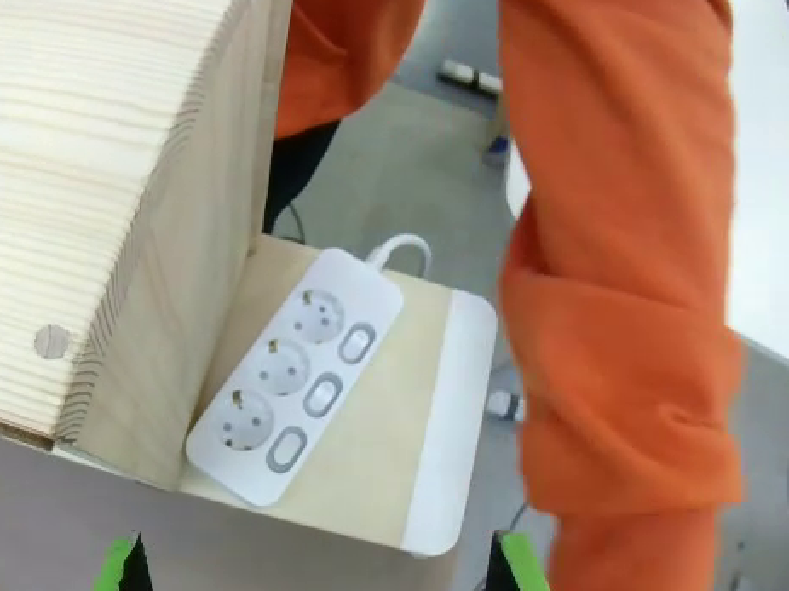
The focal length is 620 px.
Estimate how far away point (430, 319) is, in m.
0.452
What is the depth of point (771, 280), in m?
0.605
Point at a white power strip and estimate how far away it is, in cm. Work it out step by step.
Pixel: (264, 421)
Endpoints: (221, 484), (372, 265)
Apparent span = √((372 - 221)² + (484 - 265)²) = 266 px
True span ≈ 17.7 cm
Depth = focal length × true span / apparent span = 620 × 17.7 / 266 = 41.3 cm
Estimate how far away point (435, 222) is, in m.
1.553
